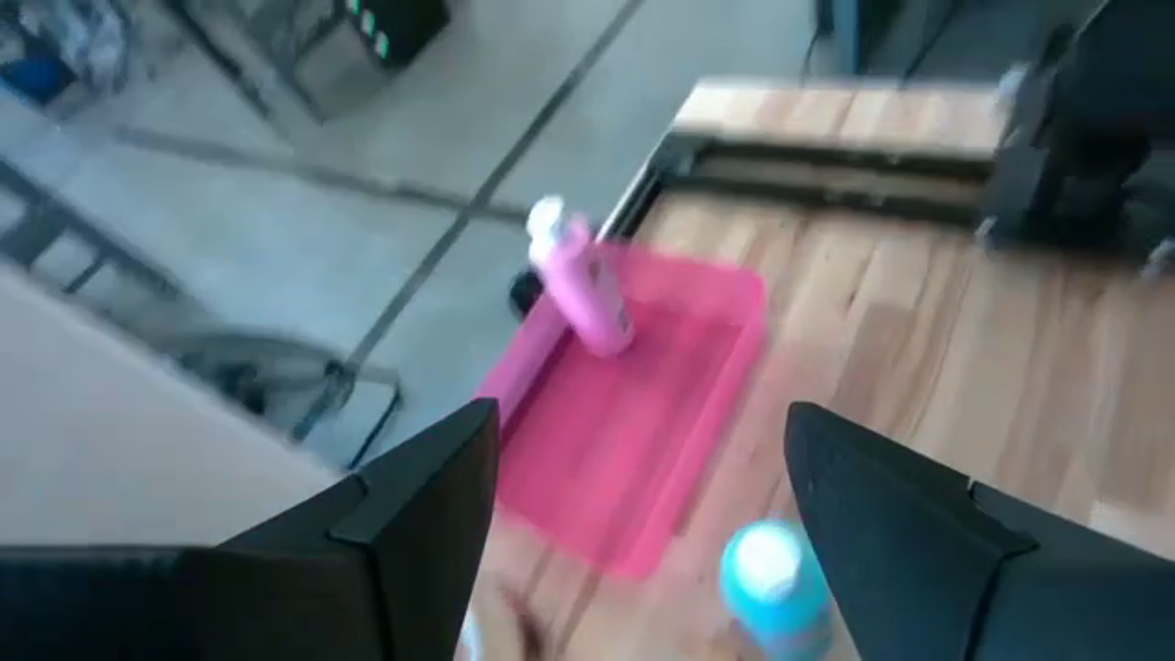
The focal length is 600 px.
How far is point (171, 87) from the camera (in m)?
4.668
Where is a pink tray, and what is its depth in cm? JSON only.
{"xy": [614, 421], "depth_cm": 51.8}
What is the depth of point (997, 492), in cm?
7.0
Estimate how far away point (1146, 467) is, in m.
0.369
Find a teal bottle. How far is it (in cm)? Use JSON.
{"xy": [773, 584], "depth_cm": 25.4}
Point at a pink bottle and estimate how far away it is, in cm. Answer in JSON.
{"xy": [581, 285], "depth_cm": 47.8}
